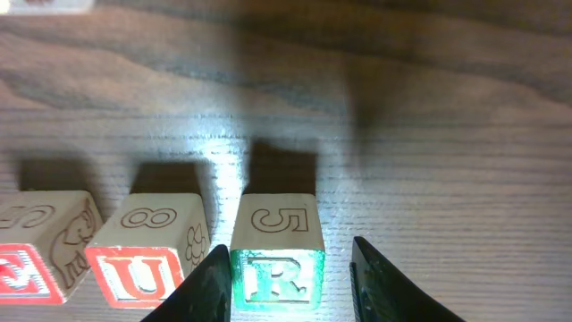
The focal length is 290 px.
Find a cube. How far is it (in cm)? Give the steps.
Location: (277, 245)
Opposite edges: (231, 252), (324, 252)
Size in the image = 324 - 231 = 93 px
Real size ~ 2.9 cm
Distance = focal length * real size / size in the image = 290 * 2.9 / 93 = 9.0 cm
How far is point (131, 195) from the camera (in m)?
0.116
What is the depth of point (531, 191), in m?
0.114
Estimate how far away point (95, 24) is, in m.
0.088
